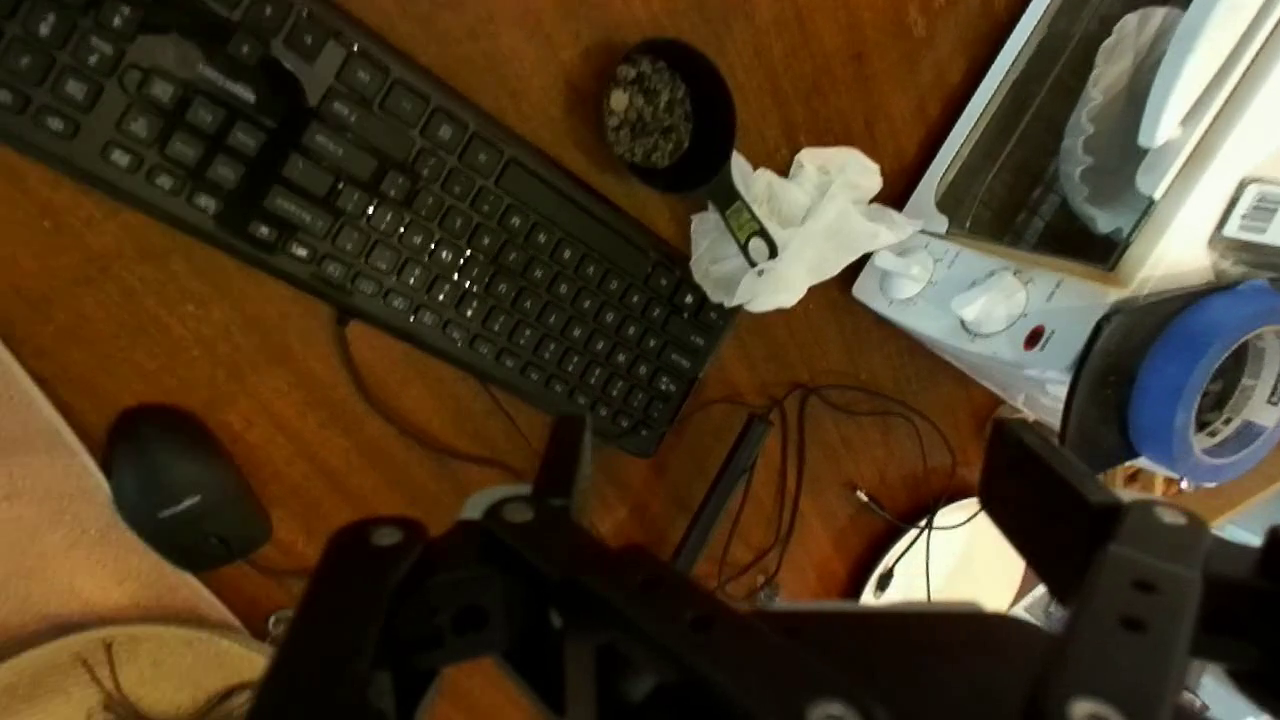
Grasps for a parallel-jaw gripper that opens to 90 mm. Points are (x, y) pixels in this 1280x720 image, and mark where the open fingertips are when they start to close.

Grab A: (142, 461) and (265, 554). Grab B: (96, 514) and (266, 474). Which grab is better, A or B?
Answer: B

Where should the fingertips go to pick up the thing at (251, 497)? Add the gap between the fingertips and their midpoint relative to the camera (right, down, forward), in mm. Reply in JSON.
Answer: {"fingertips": [[124, 538], [249, 445]], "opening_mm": 83, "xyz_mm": [-259, 73, 416]}

